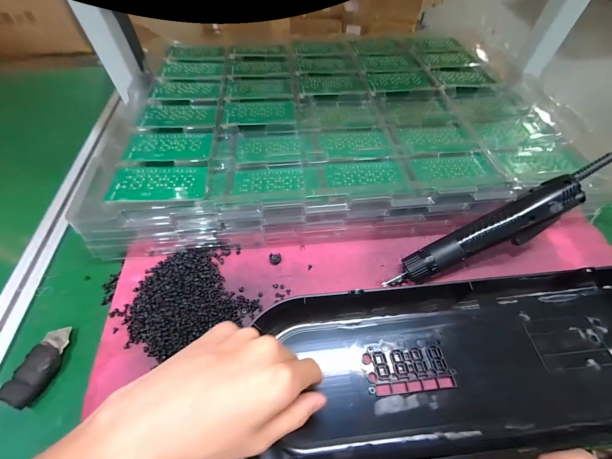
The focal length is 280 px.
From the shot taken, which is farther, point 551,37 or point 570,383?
point 551,37

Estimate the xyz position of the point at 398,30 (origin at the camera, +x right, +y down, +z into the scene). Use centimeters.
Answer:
(61.8, -133.3, 191.1)

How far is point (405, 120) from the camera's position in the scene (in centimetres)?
43.8

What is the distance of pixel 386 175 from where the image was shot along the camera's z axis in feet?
1.21

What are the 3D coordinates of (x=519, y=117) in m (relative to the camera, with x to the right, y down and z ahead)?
(0.330, -0.172, 0.439)

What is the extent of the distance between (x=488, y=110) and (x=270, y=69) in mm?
370

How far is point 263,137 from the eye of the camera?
406 millimetres

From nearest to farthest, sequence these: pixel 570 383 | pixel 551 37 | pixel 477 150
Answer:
pixel 570 383 → pixel 477 150 → pixel 551 37

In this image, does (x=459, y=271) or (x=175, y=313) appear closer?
(x=175, y=313)

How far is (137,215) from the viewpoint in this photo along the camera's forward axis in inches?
12.24

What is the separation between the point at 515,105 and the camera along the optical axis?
45.7cm

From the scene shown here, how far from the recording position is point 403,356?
0.954 feet

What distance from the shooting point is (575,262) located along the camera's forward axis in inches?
13.96

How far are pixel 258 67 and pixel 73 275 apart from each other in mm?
427

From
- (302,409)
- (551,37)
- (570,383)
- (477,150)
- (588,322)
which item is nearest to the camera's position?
(302,409)

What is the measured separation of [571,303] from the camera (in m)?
0.32

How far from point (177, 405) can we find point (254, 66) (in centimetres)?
52.0

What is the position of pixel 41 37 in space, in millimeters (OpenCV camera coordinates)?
(-779, -566, 838)

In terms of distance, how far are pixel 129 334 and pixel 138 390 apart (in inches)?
6.30

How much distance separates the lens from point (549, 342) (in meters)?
0.30

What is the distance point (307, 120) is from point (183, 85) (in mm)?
211

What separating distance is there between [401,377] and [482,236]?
171 mm

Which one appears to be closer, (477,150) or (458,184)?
(458,184)
